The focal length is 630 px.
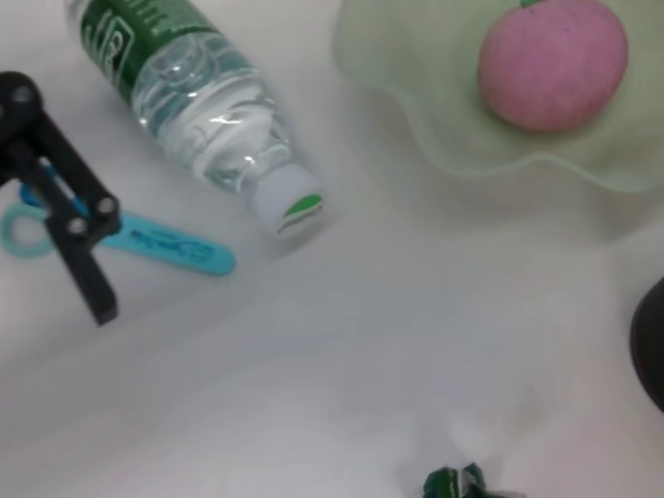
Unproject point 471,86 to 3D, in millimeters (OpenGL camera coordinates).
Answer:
(70, 87, -335)

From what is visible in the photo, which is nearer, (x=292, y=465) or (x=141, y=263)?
(x=292, y=465)

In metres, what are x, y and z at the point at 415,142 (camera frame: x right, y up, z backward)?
(0.040, 0.057, -0.329)

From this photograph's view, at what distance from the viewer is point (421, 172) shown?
321mm

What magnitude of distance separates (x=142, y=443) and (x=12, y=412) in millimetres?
63

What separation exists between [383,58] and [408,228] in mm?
83

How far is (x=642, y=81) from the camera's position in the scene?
1.075 ft

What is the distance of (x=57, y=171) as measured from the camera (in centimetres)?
19.0

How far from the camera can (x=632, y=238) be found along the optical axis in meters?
0.296

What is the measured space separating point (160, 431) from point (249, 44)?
8.66 inches

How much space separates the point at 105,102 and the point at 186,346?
0.512 ft

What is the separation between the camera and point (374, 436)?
0.267 metres

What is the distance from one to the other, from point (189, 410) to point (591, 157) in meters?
0.226

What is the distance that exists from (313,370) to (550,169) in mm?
154

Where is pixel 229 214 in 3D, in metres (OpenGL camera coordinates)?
(-0.056, 0.019, -0.320)

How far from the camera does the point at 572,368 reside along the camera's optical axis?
27.3 cm

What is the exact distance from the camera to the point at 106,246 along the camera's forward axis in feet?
1.040

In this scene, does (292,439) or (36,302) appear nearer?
(292,439)

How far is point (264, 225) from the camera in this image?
28.1 centimetres

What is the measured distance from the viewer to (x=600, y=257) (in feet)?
0.963
